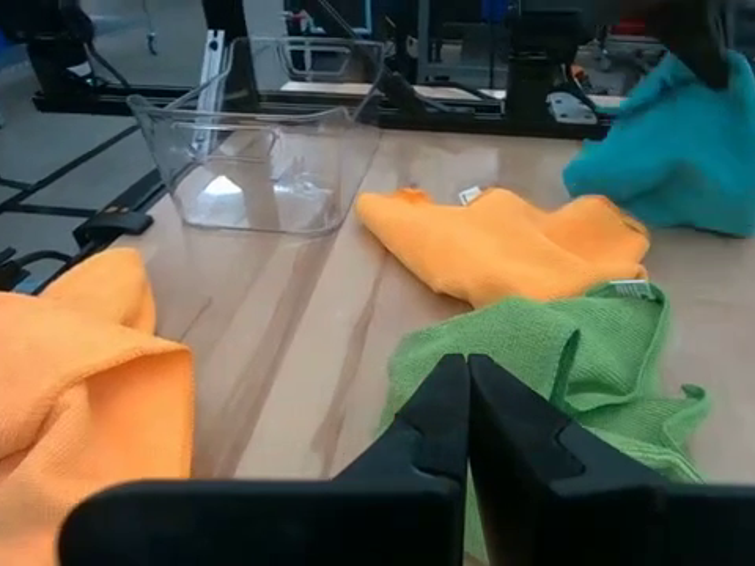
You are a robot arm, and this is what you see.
**Should a rope on the green towel located at (532,340) be pulled leftwards to centre it in the frame?
Options: no | yes**
yes

**Say the green towel located at (532,340) is blown leftward. Does it drift toward the edge or the middle of the image?
Options: the edge | the middle**
the middle

